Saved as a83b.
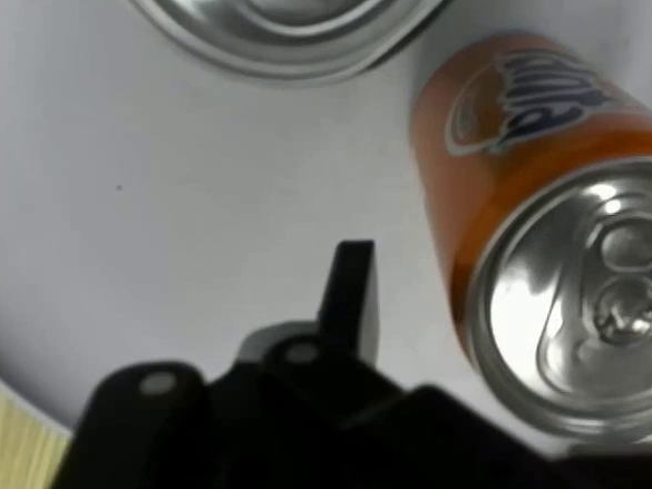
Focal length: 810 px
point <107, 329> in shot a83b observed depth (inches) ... 10.2
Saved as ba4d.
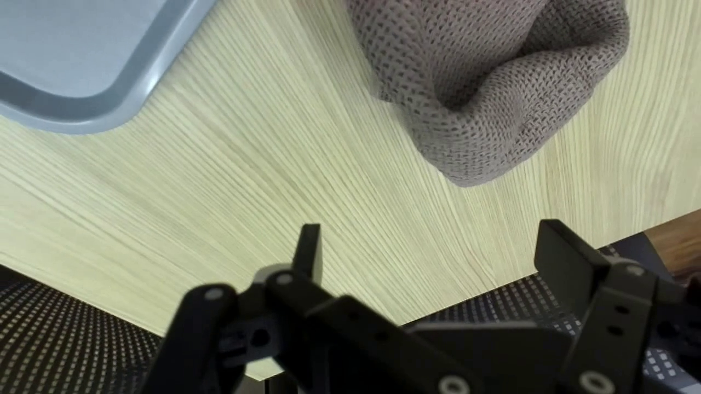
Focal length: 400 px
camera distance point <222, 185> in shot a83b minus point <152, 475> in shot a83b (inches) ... 5.7
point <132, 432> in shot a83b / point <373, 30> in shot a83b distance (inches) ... 2.4
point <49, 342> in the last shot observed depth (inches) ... 26.0
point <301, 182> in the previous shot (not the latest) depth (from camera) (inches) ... 9.3
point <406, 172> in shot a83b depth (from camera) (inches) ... 9.2
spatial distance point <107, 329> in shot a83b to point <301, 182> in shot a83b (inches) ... 2.9
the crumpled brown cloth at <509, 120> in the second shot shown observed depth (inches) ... 9.3
